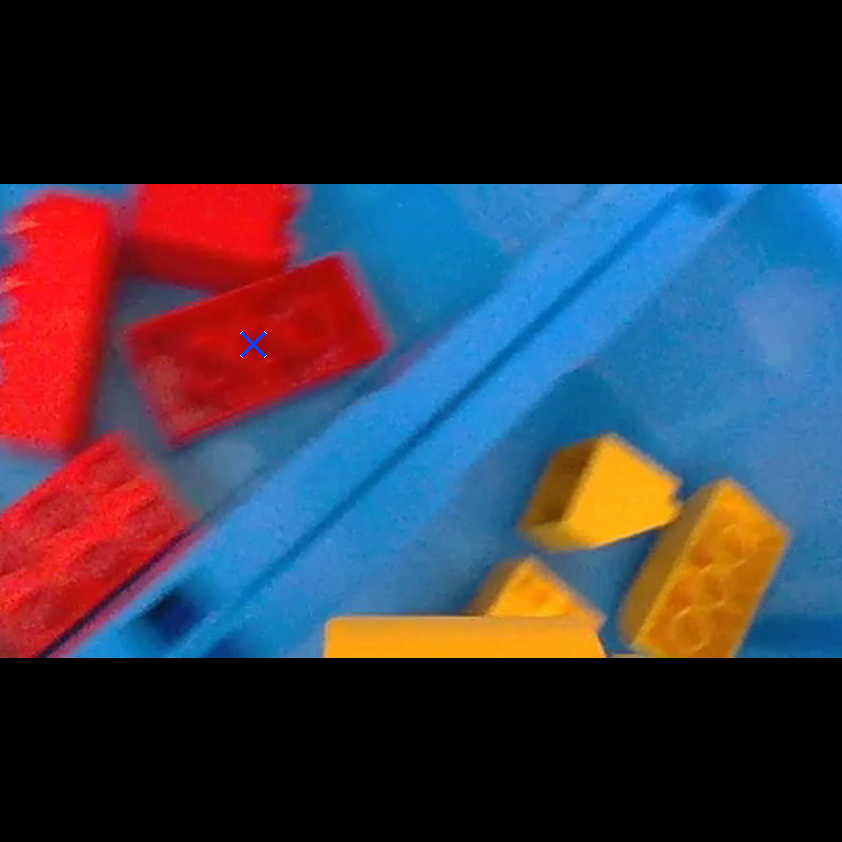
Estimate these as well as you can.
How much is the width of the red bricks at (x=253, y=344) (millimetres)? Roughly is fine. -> 33
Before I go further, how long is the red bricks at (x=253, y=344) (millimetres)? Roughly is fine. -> 65
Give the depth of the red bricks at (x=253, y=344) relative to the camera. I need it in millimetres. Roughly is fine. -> 219
